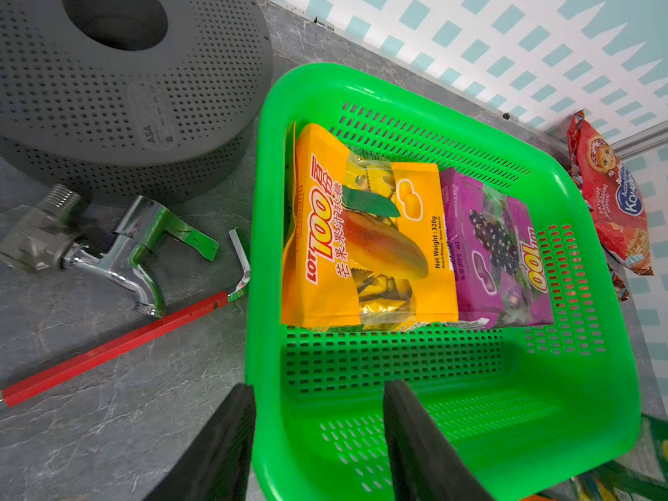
Prompt: How should the chrome tap at pixel [43, 243] be displaced, using the camera's left/right, up/down and forward/back directions, so that it sits where the red handle at pixel [71, 368] is? In m, please. Count left and up and forward as positive.
Response: [-0.016, -0.070, 0.001]

Prompt: If the gripper's fingertips can go 0.13 m, is the grey perforated disc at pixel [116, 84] too far away to reach in a straight line?
Response: Yes

Prompt: Do the jaws appear to the left of the red-handled hex key?
Response: No

